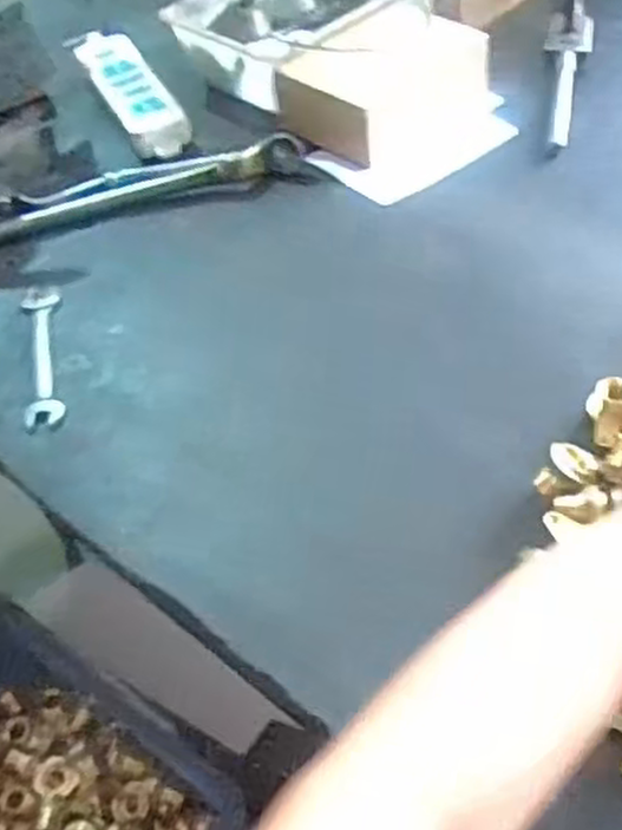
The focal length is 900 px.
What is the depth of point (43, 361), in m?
0.675
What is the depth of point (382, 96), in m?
0.795
